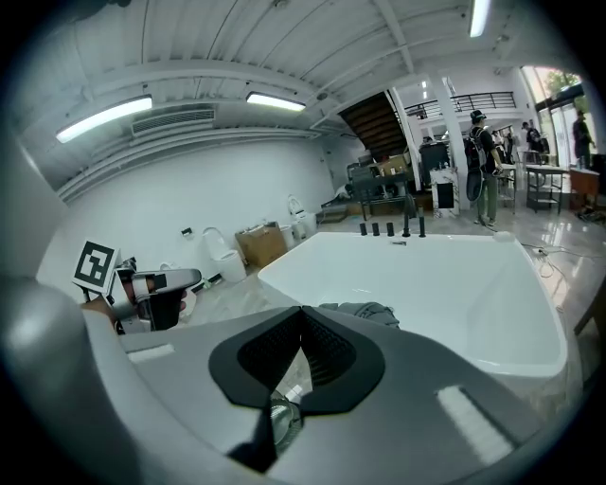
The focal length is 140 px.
Depth reading at the spot at (237,230)?
2.64 m.
I need to know if the cloth at (365,310) is closer than 0.6 m to the camera.
Yes.
How far is the spot at (305,160) from me, looking through this camera?
3.82 m.
Tell me how far into the scene the spot at (286,208) sits, measured from the camera.
3.41 m.
